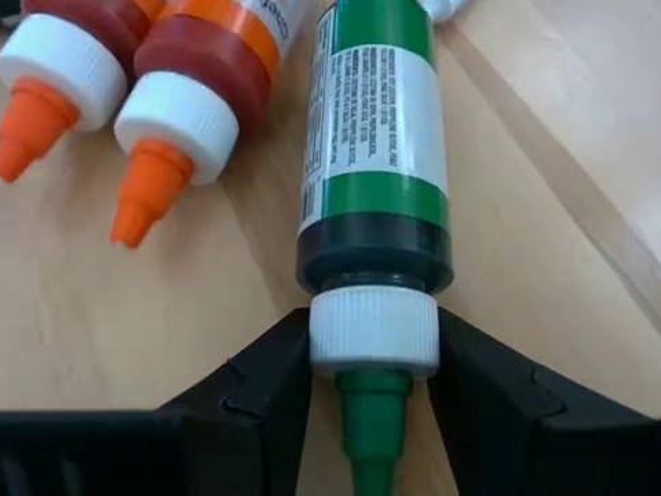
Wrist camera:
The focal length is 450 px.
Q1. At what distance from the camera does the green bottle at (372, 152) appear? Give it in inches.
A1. ~3.8 inches.

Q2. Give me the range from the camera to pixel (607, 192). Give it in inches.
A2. ~5.5 inches.

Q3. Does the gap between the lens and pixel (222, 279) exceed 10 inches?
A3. No.

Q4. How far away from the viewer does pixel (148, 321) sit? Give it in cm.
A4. ~11.2 centimetres.

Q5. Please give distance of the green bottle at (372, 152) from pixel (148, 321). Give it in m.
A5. ~0.069 metres.

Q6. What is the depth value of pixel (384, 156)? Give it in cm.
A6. ~9.6 centimetres.

